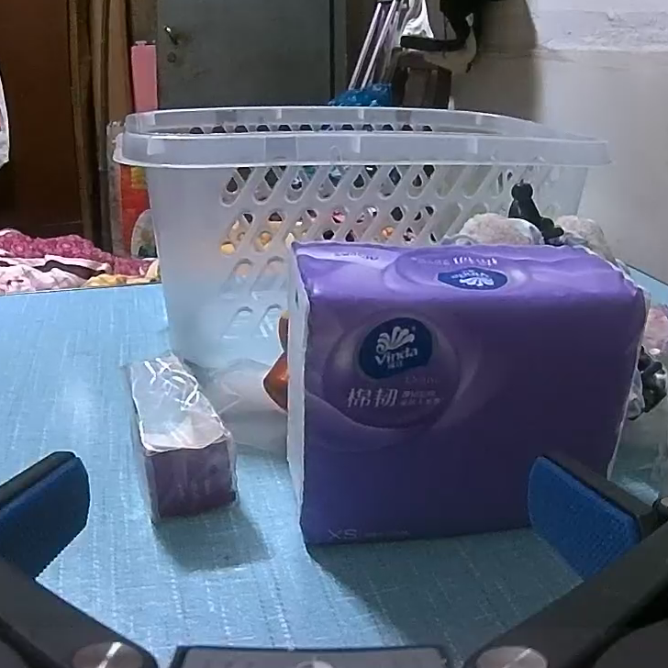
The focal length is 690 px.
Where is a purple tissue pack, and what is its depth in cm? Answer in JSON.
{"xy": [437, 370], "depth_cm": 20.6}
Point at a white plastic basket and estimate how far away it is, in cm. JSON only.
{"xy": [243, 183], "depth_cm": 32.3}
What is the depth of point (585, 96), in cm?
120.9
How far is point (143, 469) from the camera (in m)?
0.254
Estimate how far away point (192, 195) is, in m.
0.327
